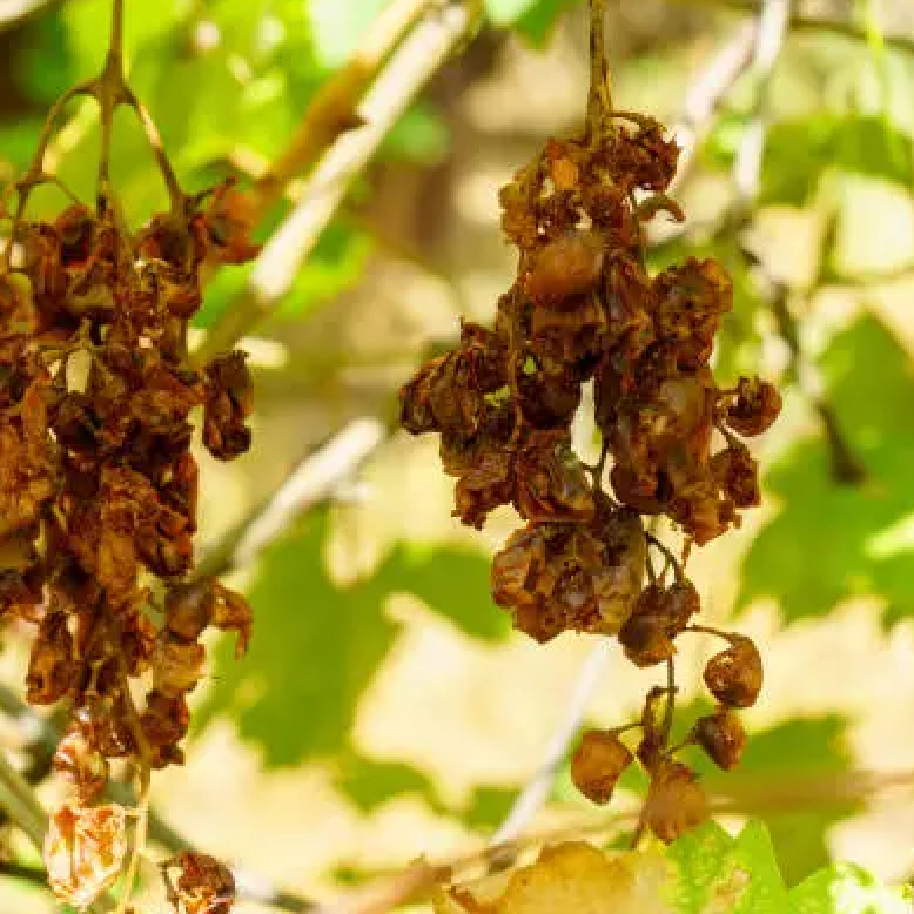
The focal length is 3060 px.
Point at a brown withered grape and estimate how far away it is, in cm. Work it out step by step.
Location: (635, 428)
Edge pixels: (593, 97), (663, 837)
Size in pixels = √((663 − 593)² + (837 − 97)²) = 743 px
Real size ≈ 11.3 cm
Depth = focal length × real size / size in pixels = 3060 × 11.3 / 743 = 46.5 cm
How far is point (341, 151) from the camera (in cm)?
60.6
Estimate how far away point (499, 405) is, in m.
0.48
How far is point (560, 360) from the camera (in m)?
0.47
